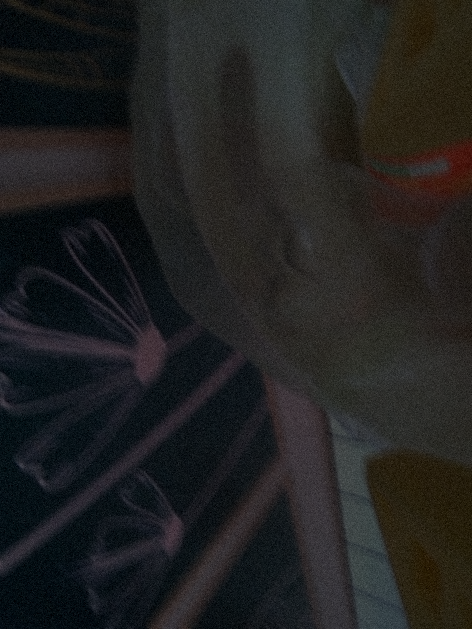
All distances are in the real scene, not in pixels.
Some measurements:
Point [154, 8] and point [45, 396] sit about 19.9 cm from each other.
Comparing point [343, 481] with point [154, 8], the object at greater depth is point [343, 481].
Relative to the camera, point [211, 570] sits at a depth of 35.0 cm.
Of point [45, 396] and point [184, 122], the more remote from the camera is point [45, 396].
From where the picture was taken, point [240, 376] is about 38.6 cm away.
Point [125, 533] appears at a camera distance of 27.3 cm.
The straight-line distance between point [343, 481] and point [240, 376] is 28.9 cm.
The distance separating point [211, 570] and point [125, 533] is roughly 12.3 cm.
